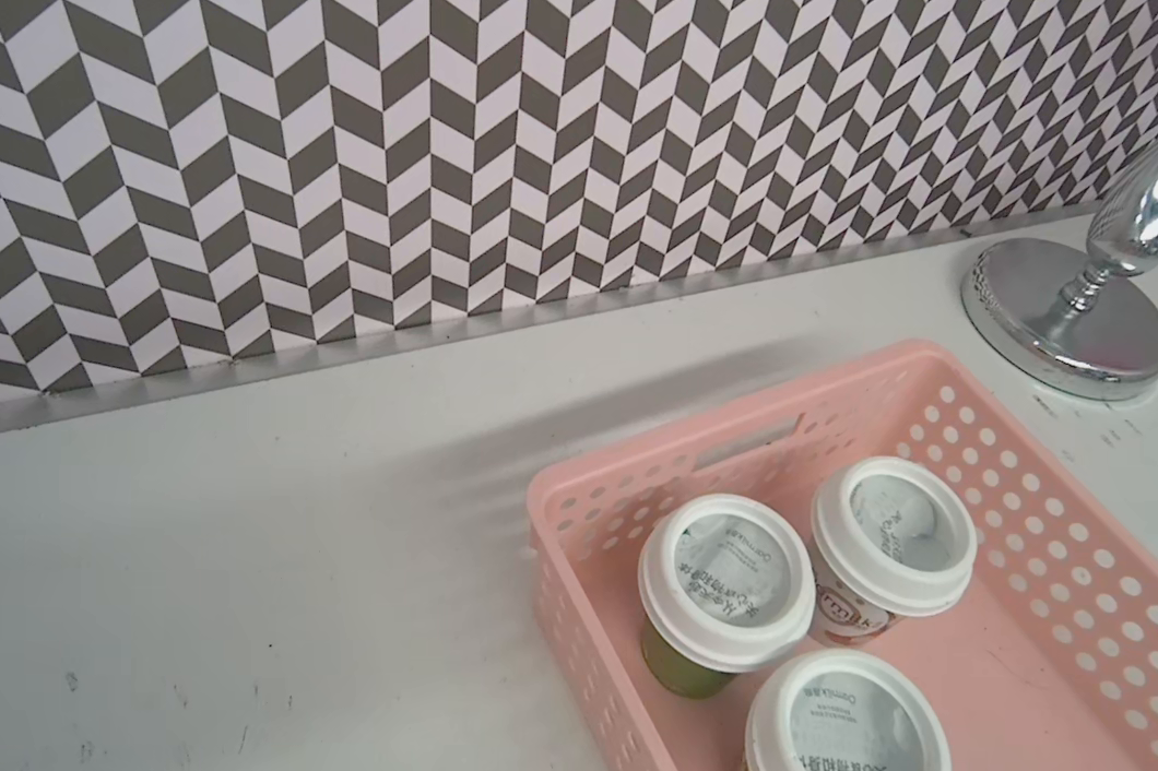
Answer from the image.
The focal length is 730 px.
**Question:** Suppose the image is cut down the middle and the two halves trade places. Would the part of the pink basket @ 1125,731 then sit in the right-hand half?
**Answer:** No.

**Question:** Which side of the pink basket @ 1125,731 do I nudge, left or right, so it ends up closer to the middle of the image?
**Answer:** Right.

